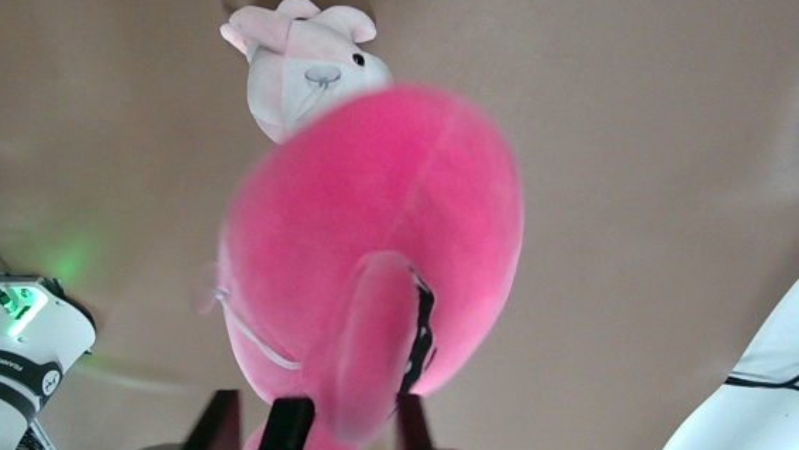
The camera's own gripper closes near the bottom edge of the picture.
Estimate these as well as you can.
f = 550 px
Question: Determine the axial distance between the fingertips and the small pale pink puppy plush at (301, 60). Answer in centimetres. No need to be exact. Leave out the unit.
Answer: 34

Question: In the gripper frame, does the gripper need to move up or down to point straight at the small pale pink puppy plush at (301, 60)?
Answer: up

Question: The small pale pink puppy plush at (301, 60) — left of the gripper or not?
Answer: Yep

